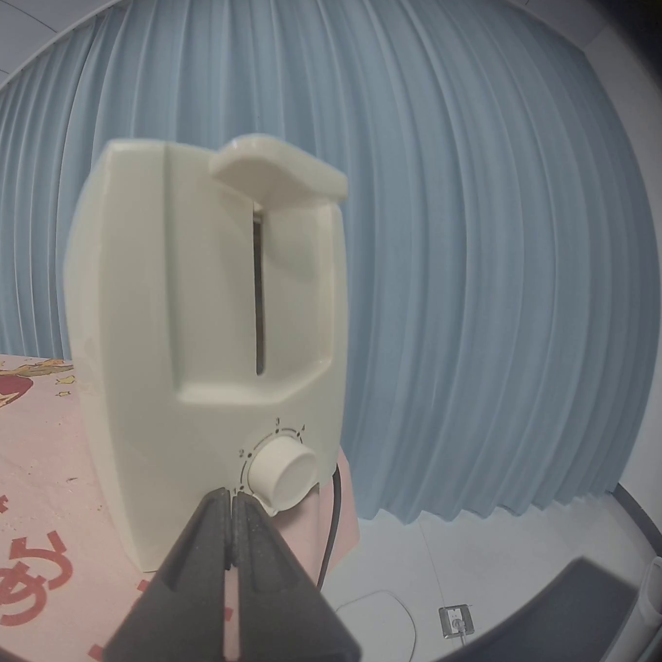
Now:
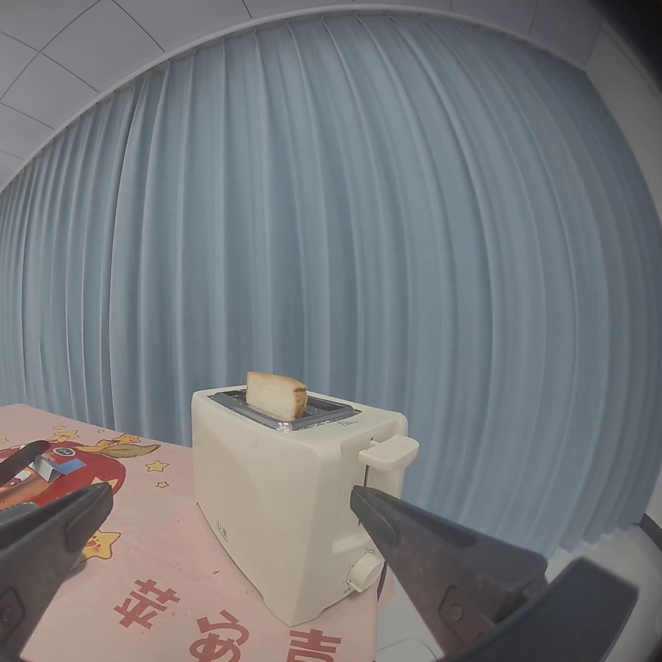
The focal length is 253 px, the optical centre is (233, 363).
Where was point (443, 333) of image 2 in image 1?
[412, 258]
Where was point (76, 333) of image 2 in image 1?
[25, 279]
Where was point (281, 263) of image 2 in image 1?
hidden
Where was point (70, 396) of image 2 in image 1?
[22, 344]
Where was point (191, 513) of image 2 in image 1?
[79, 417]
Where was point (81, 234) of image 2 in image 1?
[29, 175]
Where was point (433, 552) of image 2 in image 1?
on the gripper
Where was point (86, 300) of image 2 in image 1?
[33, 242]
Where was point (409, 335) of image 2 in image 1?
[375, 259]
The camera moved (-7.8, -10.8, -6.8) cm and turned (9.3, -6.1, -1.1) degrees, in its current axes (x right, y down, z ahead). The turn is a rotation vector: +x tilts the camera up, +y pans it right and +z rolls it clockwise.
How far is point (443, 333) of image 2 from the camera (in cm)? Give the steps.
In image 1: (412, 258)
Lens distortion: too large to triangulate
Estimated depth ≈ 68.2 cm
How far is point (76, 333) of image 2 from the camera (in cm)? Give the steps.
In image 1: (25, 279)
Lens distortion: too large to triangulate
Estimated depth ≈ 135.8 cm
